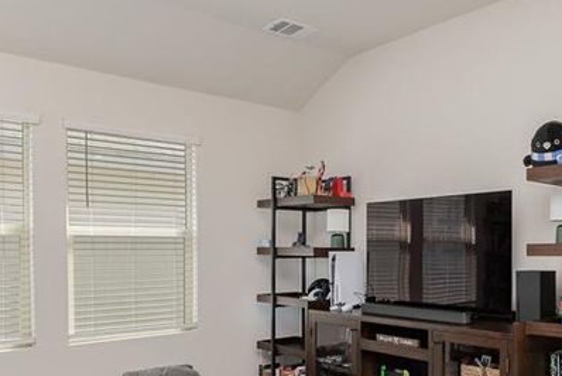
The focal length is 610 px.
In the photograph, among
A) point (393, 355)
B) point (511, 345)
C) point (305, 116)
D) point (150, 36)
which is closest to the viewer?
point (511, 345)

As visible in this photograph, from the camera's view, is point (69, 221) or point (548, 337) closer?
point (548, 337)

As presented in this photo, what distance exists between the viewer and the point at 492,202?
314 cm

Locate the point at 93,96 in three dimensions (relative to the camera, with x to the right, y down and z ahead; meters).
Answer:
(-1.18, -0.57, 4.40)

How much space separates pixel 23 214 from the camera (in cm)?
414

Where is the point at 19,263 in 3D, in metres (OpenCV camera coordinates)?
(-1.57, 0.49, 4.11)

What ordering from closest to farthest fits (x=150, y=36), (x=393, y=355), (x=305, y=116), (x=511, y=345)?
(x=511, y=345), (x=393, y=355), (x=150, y=36), (x=305, y=116)

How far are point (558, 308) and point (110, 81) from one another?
10.7 ft

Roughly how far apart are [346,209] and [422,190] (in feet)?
2.58

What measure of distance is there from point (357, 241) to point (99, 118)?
6.30 ft

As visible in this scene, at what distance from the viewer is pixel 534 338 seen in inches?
106

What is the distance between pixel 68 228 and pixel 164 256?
2.18 feet

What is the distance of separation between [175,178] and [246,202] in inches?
22.0

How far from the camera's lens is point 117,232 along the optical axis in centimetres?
441

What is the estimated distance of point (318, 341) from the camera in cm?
406

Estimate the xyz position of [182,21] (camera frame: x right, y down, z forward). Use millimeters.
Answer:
(-566, -1006, 4093)

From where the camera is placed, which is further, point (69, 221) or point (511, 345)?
point (69, 221)

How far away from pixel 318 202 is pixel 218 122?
102cm

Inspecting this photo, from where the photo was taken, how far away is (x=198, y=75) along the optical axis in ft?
15.1

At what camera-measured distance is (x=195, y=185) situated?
4702 mm

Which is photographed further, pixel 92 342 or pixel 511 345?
pixel 92 342

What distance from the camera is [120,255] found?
4.42m

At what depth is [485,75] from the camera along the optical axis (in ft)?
11.6
